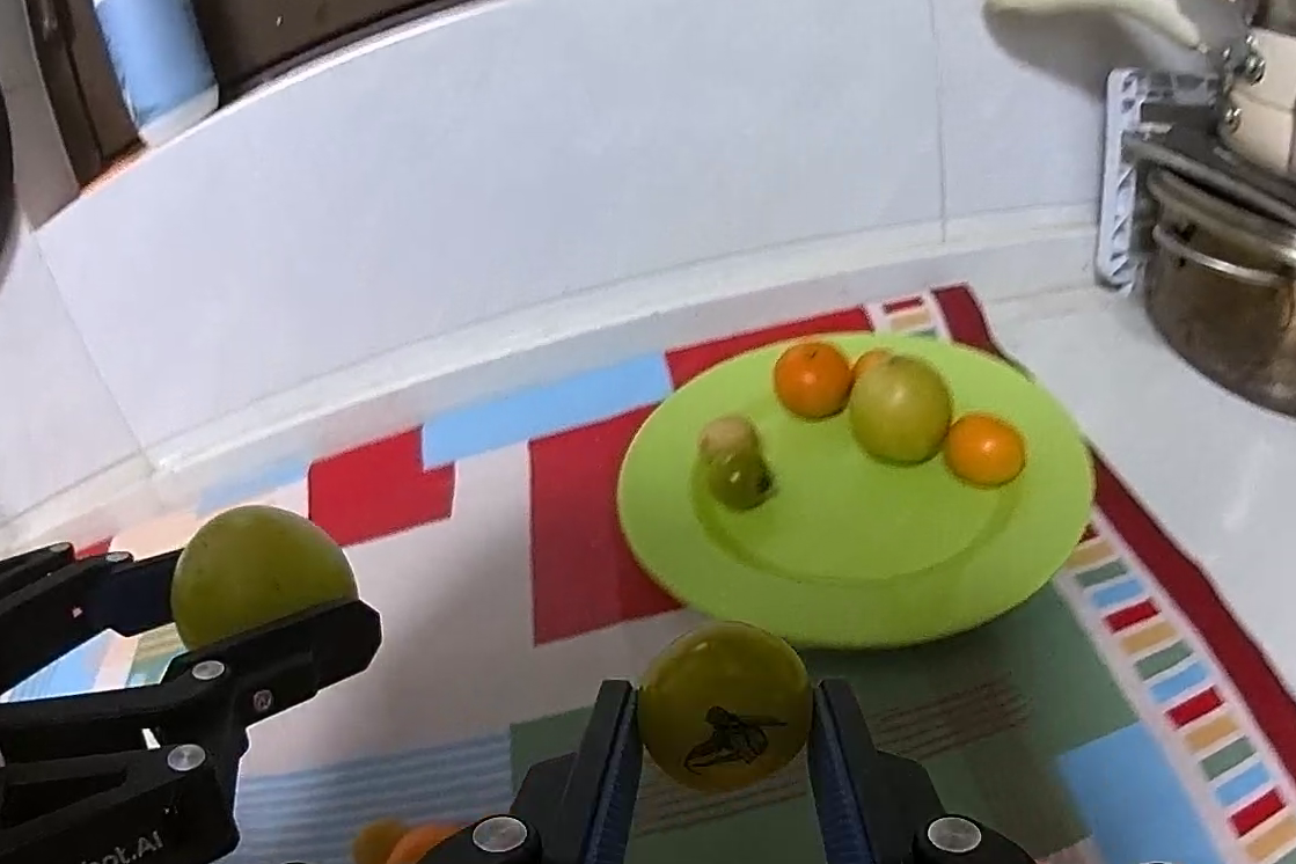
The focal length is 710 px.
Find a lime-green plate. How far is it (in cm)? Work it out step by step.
Pixel: (858, 554)
Opposite edges: (617, 490), (1092, 490)
Span in the image = 1092 − 617 = 475 px
Real span ≈ 21.6 cm
Depth = focal length × real span ÷ span in the image = 710 × 21.6 ÷ 475 = 32.3 cm
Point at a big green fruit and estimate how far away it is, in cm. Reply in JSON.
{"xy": [260, 565], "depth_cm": 13.3}
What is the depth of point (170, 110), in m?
0.274
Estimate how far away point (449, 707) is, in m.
0.274
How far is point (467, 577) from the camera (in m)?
0.331
